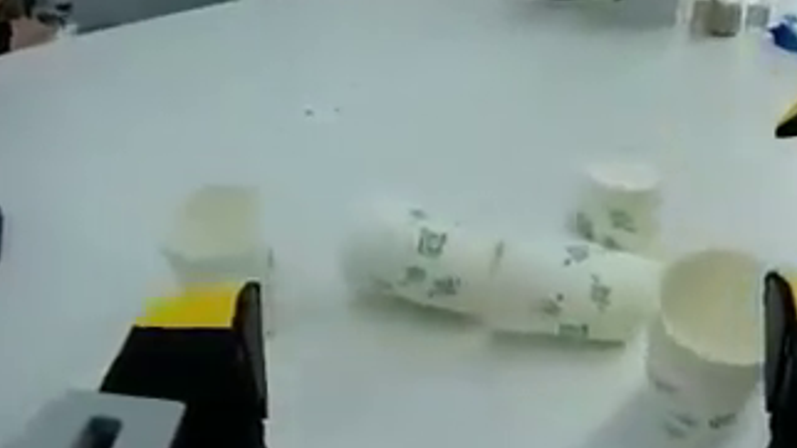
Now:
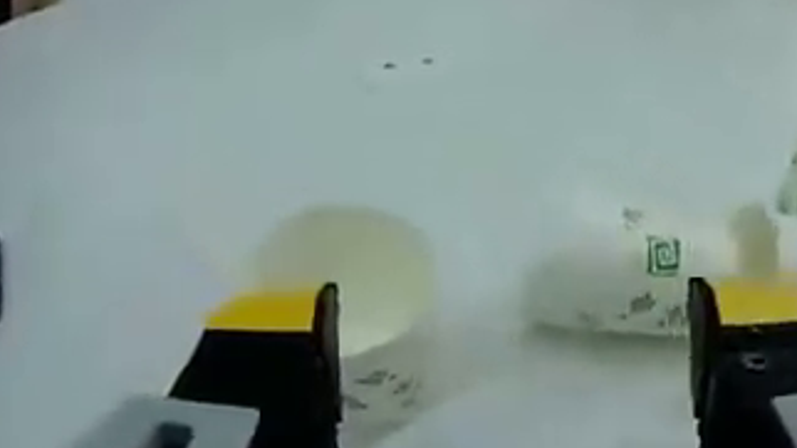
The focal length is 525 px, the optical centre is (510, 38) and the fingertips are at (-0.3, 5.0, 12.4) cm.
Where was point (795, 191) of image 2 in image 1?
[575, 214]
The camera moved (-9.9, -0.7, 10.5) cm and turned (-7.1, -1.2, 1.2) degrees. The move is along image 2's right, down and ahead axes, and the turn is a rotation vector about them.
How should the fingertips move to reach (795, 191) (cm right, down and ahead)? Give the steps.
Same point in image 1: (575, 214)
Lens distortion: too large to triangulate
Depth ~ 24.0 cm
Right of the camera ~ 15.1 cm
Down from the camera ~ 8.1 cm
Offset = (right, down, depth) - fingertips = (15.1, 8.1, 24.0) - (-0.3, 5.0, 12.4) = (15.4, 3.1, 11.6) cm
Between the fingers? no
